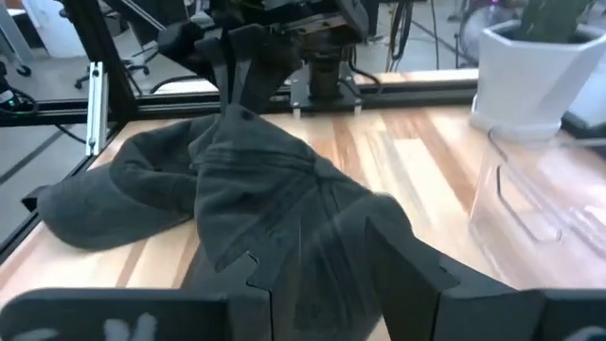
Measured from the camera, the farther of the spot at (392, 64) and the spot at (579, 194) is the spot at (392, 64).
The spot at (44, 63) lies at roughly 345.1 cm from the camera.
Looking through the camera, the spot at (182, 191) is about 32.4 cm away.
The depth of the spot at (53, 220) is 31.7 cm.
